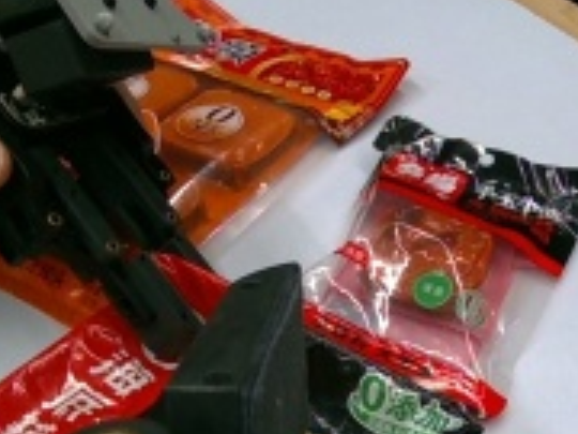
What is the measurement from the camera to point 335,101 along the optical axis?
0.420 meters

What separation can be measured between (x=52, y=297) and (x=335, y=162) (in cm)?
16.0

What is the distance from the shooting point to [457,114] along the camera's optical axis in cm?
42.4

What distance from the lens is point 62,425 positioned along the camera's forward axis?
24.2cm

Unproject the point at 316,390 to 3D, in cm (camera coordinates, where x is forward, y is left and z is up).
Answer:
(25.1, -1.0, -6.3)

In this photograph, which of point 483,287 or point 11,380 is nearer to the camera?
point 11,380

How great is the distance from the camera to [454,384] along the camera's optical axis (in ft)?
0.854

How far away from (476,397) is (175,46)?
6.67 inches

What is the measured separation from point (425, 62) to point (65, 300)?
0.928ft

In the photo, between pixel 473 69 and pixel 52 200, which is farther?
pixel 473 69

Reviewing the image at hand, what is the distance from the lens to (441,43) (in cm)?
49.4

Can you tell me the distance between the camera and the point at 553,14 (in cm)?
56.1

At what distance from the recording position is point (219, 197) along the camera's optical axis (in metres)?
0.358

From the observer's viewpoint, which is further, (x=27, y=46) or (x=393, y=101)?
(x=393, y=101)

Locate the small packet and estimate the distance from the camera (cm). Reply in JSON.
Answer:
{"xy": [451, 258], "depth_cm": 29.8}

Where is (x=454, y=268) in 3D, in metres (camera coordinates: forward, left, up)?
(0.294, -0.072, -0.022)

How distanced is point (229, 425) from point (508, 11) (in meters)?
0.526

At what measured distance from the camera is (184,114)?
1.317ft
